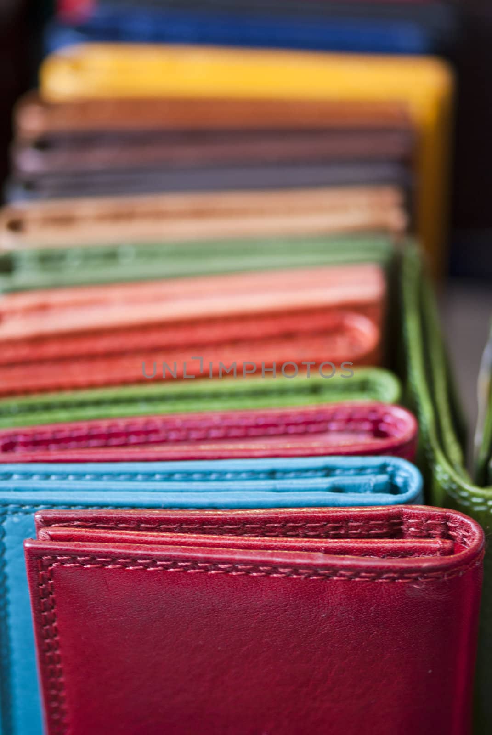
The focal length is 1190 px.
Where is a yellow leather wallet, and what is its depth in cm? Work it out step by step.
Location: (276, 84)
Endpoints: (52, 55), (446, 128)
Size in the image = √((446 − 52)² + (128 − 55)²) = 401 px
True size ≈ 11.9 cm
Distance from the camera = focal length × true size ÷ size in the image = 1190 × 11.9 ÷ 401 = 35.3 cm
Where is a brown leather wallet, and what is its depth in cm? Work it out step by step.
Location: (200, 115)
Endpoints: (14, 115), (406, 115)
Size in the image = 406 − 14 = 392 px
True size ≈ 10.9 cm
Distance from the camera = focal length × true size ÷ size in the image = 1190 × 10.9 ÷ 392 = 33.1 cm
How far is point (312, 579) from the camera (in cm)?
21.9
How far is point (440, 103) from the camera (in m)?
0.344
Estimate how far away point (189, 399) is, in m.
0.251
